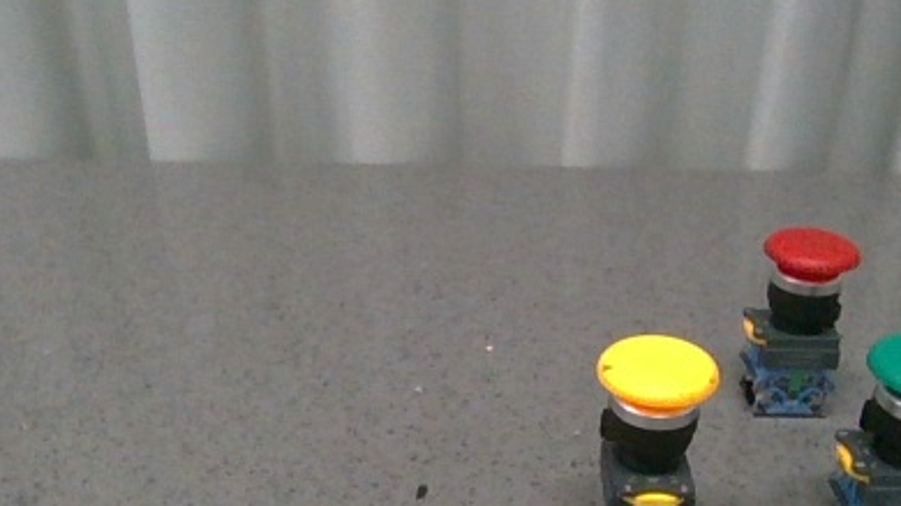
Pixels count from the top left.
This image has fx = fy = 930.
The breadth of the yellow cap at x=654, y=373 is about 39 millimetres.
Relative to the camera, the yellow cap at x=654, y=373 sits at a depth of 294 millimetres.
